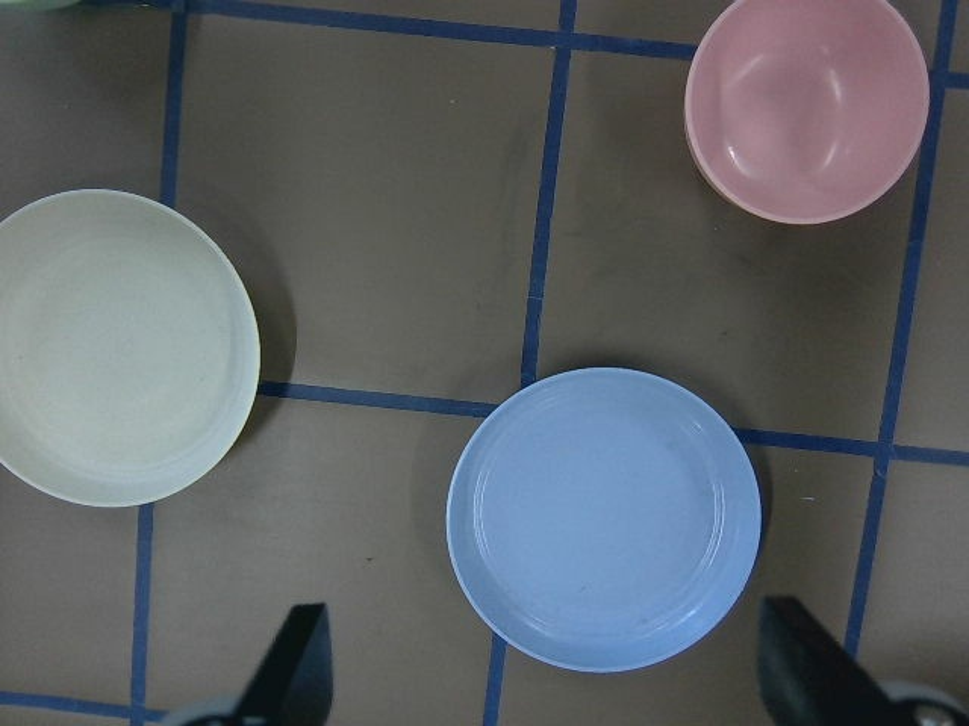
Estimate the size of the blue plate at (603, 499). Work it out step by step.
True size ≈ 19.9 cm
Opposite edges: (447, 520), (760, 520)
Size in the image = 760 − 447 = 313 px
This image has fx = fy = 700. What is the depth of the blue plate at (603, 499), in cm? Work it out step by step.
Distance = focal length × true size / size in the image = 700 × 19.9 / 313 = 44.5 cm
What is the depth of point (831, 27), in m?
0.410
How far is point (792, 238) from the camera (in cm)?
45.2
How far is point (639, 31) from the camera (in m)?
0.442
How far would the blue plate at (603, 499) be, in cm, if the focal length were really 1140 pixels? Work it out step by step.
Distance = focal length × true size / size in the image = 1140 × 19.9 / 313 = 72.5 cm
